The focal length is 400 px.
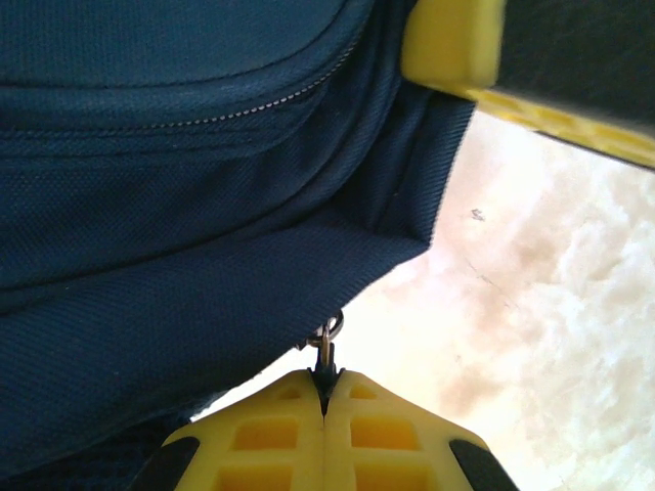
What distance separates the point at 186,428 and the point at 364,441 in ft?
0.101

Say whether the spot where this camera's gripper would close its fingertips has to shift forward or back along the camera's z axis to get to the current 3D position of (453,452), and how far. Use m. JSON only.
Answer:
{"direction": "back", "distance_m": 0.034}

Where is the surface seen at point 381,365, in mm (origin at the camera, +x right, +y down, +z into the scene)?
(23, 45, 156)

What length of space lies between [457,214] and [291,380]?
0.107 metres

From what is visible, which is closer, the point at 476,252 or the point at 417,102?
the point at 417,102

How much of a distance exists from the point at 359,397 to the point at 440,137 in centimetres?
6.4

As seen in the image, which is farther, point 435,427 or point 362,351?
point 362,351

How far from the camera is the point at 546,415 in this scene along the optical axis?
0.184 m

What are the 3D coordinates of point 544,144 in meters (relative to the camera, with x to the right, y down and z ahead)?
(0.098, -0.045, 0.174)

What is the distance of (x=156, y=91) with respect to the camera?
81 millimetres

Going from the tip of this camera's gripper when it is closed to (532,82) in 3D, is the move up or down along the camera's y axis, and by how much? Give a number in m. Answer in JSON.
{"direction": "up", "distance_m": 0.060}

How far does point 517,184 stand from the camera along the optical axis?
171 mm

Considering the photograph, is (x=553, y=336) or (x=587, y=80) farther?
(x=553, y=336)

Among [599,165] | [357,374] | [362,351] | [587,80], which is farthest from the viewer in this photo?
[599,165]

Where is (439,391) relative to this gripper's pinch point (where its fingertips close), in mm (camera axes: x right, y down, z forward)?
(48, 24, 72)

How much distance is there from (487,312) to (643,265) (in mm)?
96

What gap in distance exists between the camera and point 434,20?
0.080m

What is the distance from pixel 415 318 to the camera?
160 mm

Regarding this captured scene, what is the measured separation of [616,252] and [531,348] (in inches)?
2.59

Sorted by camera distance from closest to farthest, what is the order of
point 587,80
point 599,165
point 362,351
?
1. point 587,80
2. point 362,351
3. point 599,165

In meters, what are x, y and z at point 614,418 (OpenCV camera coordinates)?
(0.146, 0.085, 0.198)

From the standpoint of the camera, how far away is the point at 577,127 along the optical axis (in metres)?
0.067

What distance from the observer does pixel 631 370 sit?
0.200 metres

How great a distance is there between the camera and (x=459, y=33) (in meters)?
0.071

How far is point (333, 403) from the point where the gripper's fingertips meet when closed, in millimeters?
20

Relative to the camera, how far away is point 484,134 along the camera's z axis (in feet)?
0.538

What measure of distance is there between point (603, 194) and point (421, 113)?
0.137 m
